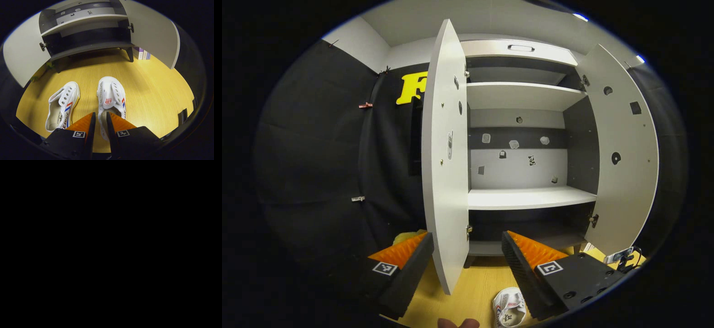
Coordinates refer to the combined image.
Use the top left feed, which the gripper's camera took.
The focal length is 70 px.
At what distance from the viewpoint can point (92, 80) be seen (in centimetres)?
32.1

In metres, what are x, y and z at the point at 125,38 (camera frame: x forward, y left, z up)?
(0.382, -0.129, 0.302)

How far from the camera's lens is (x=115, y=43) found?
330mm

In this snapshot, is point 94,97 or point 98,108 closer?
point 98,108

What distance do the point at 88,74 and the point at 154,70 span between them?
0.361 m

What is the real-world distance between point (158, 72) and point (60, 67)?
0.657 m

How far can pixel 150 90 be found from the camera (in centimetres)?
24.7

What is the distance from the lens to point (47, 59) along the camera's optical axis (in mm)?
270

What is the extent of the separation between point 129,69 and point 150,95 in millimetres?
181

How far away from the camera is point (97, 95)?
245mm

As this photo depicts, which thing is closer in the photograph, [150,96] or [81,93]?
[150,96]

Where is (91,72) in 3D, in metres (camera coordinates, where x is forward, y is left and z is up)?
(0.366, 0.079, 0.046)

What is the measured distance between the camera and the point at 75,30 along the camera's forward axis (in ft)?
1.322

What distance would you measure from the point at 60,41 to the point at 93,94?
546 millimetres

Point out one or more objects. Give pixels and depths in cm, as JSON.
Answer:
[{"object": "open shoe cabinet", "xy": [86, 47], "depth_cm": 31.7}, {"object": "wooden floor", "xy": [144, 88], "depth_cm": 25.6}]

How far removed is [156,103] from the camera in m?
0.202

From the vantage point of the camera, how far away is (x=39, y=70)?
339 mm

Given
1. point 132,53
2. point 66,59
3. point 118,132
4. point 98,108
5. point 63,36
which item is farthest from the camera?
point 66,59
